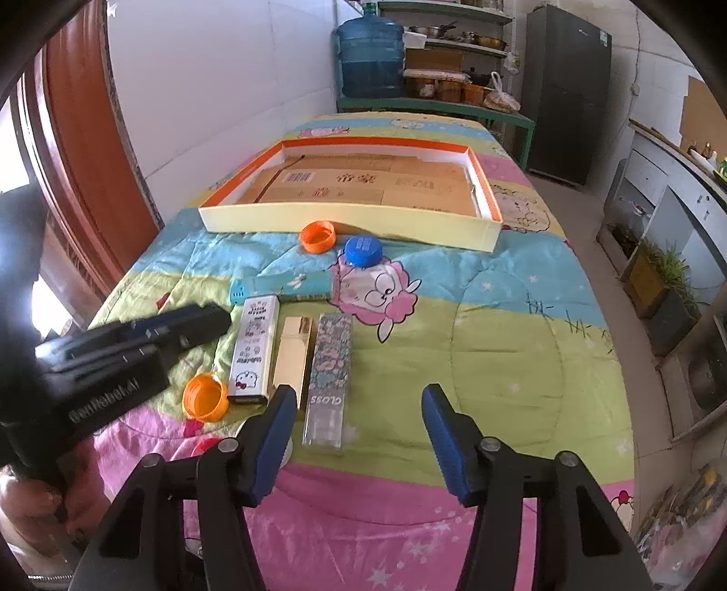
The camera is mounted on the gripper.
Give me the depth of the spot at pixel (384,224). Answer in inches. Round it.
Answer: I'd say 9 inches.
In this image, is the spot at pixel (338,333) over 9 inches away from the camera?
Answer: no
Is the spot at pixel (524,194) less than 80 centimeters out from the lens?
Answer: yes
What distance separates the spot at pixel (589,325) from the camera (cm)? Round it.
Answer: Maybe 17 centimeters.
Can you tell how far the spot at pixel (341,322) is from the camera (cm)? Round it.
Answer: About 16 centimeters from the camera.
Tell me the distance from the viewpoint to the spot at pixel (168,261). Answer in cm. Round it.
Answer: The camera is 25 centimeters from the spot at pixel (168,261).
